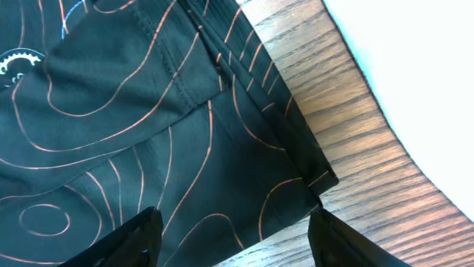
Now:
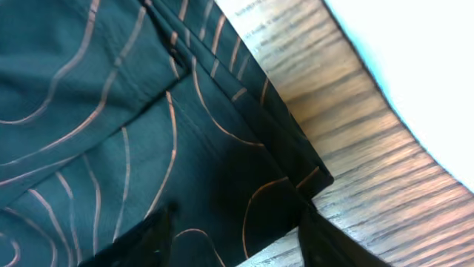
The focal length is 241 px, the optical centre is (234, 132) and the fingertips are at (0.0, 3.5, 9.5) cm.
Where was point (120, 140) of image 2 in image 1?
[166, 137]
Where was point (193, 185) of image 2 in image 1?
[222, 178]
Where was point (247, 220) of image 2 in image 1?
[264, 210]
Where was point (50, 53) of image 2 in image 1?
[118, 63]
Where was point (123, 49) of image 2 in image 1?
[180, 65]
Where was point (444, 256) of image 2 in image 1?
[422, 248]
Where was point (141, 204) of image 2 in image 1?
[178, 190]
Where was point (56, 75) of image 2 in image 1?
[122, 81]
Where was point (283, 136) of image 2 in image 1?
[300, 144]
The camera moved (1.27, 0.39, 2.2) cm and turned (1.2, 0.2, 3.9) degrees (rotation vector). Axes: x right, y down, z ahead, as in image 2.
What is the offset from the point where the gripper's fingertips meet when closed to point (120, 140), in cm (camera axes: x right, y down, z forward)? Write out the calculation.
Same point in image 1: (166, 137)
Lens distortion: small
Corrected for the turn = (166, 137) rotated by (-1.2, -0.2, -3.9) degrees = (166, 147)
Disparity in x = 166 - 120 = 46 px
Pixels from centre = 166 - 234 = -68 px
Depth = (focal length * move right - pixels from centre * move ahead) / disparity = (241 * 1.27 - (-68) * 2.2) / 46 = (306.07 - (-149.6)) / 46 = 455.67 / 46 = 9.9 cm
Right of the camera = (x - centre x) * depth / focal length = (120 - 234) * 9.9 / 241 = -4.7 cm
Down from the camera = (y - centre y) * depth / focal length = (140 - 132) * 9.9 / 241 = 0.3 cm
Offset = (right, down, depth) - fingertips = (-4.7, 0.3, 9.9) - (0.0, 3.5, 9.5) = (-4.7, -3.2, 0.4) cm
Between the fingers? no
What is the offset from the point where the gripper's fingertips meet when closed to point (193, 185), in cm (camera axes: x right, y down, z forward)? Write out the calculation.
Same point in image 1: (222, 178)
Lens distortion: small
Corrected for the turn = (222, 178) rotated by (-1.2, -0.2, -3.9) degrees = (224, 184)
Disparity in x = 224 - 193 = 31 px
Pixels from centre = 224 - 234 = -10 px
Depth = (focal length * move right - pixels from centre * move ahead) / disparity = (241 * 1.27 - (-10) * 2.2) / 31 = (306.07 - (-22)) / 31 = 328.07 / 31 = 10.6 cm
Right of the camera = (x - centre x) * depth / focal length = (193 - 234) * 10.6 / 241 = -1.8 cm
Down from the camera = (y - centre y) * depth / focal length = (185 - 132) * 10.6 / 241 = 2.3 cm
Offset = (right, down, depth) - fingertips = (-1.8, 2.3, 10.6) - (0.0, 3.5, 9.5) = (-1.8, -1.2, 1.1) cm
Between the fingers? maybe
